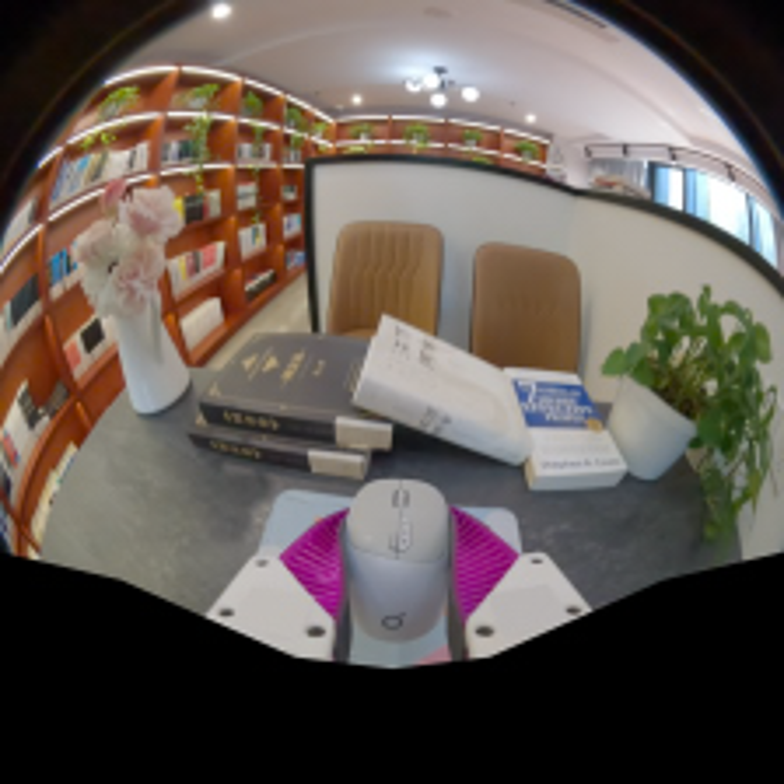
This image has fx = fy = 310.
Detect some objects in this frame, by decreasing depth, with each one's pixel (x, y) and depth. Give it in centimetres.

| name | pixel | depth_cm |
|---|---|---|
| green potted plant | [362, 131] | 312.4 |
| green potted plant | [418, 134] | 311.7 |
| green potted plant | [470, 138] | 306.9 |
| green potted plant | [526, 148] | 296.9 |
| brown leather chair | [379, 267] | 110.0 |
| brown leather chair | [526, 302] | 86.1 |
| white flower vase | [155, 372] | 36.3 |
| black thick book | [278, 383] | 34.9 |
| white thick book | [572, 446] | 32.8 |
| white thick book | [418, 379] | 32.1 |
| black thick book | [313, 456] | 31.6 |
| mouse pad | [292, 512] | 28.6 |

